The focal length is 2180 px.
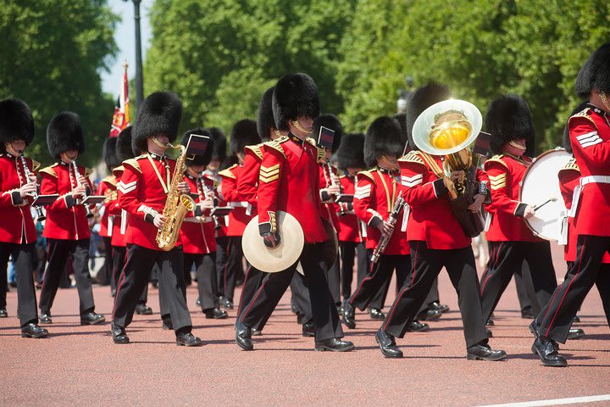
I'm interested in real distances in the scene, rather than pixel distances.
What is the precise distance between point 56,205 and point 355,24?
5796 centimetres

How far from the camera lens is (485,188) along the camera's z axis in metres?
14.1

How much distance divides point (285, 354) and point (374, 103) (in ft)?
175

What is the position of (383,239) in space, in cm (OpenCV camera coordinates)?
(66, 30, 1831)

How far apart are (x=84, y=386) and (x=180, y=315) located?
350 centimetres

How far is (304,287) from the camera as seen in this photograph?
17625mm

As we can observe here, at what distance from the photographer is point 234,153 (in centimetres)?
2503

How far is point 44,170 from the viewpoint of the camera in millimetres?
19750

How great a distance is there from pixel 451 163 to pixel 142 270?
11.2 ft

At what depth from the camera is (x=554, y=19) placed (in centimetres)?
4928

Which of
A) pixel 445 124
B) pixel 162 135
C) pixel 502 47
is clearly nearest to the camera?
pixel 445 124

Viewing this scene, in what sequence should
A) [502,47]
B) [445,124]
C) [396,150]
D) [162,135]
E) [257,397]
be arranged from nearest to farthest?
[257,397] < [445,124] < [162,135] < [396,150] < [502,47]

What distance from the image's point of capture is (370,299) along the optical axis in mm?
18922

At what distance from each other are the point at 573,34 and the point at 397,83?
1753 centimetres

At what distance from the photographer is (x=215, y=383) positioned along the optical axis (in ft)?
41.7

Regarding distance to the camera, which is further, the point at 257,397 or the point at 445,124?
the point at 445,124

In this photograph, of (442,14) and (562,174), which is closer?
(562,174)

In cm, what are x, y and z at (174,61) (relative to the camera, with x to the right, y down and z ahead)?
(-481, -521, 8000)

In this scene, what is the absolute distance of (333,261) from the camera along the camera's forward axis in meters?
15.6

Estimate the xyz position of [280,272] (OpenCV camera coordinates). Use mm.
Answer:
(-177, 490, 15437)

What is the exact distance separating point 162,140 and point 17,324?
385 cm

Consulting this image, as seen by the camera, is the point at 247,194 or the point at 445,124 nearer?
the point at 445,124

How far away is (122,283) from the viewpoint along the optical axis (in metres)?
16.6
